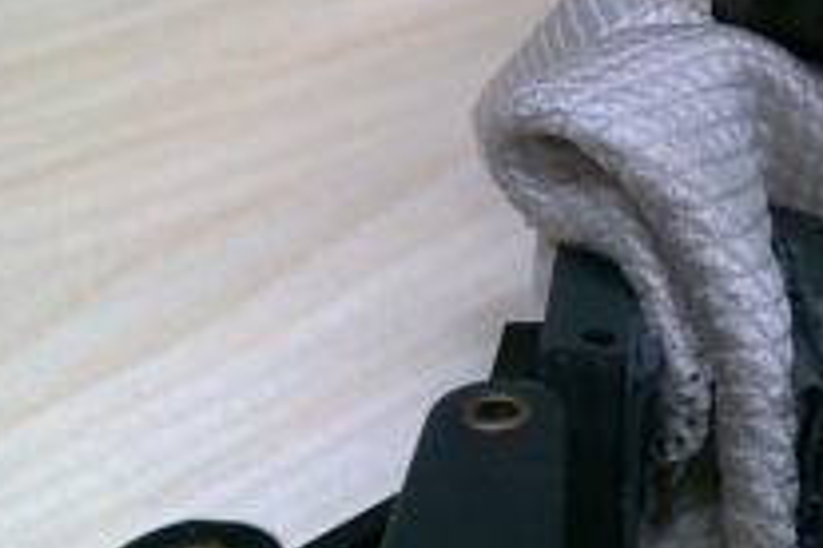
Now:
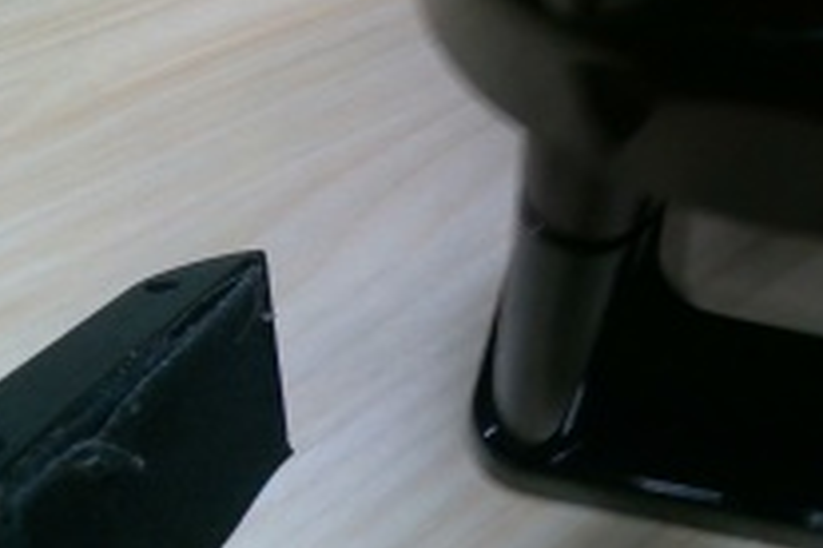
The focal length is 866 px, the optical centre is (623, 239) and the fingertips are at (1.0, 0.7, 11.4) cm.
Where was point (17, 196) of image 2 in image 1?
[279, 112]
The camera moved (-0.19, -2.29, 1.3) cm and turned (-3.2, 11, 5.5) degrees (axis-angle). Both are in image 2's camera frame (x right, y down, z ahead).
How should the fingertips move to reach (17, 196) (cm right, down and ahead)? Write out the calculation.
Same point in image 1: (279, 112)
Lens distortion: small
With the camera's turn undone = (279, 112) rotated by (3.2, -11, -5.5) degrees = (49, 92)
Parallax in y = 92 - 196 = -104 px
Pixels from centre = 92 - 239 = -147 px
Depth = (focal length * move down - pixels from centre * move ahead) / parallax = (866 * (-2.29) - (-147) * 1.3) / (-104) = (-1983.14 - (-191.1)) / (-104) = -1792.04 / (-104) = 17.2 cm
Right of the camera ~ -12.2 cm
Down from the camera ~ -0.9 cm
Offset = (right, down, depth) - fingertips = (-12.2, -0.9, 17.2) - (1.0, 0.7, 11.4) = (-13.2, -1.6, 5.8) cm
Between the fingers? no
